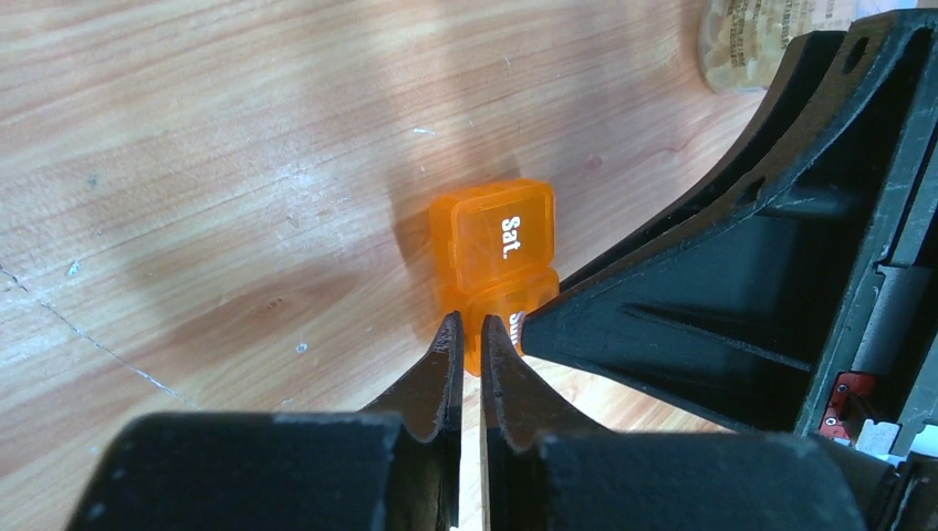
In the pointing direction, the distance still to close between the jaws and the orange pill box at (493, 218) is twenty-one millimetres.
The approach depth from the fingertips to the bottle at (750, 28) is about one hundred twenty-nine millimetres.
I need to move sideways to line up with the bottle at (750, 28), and the move is one hundred eighteen millimetres to the right.
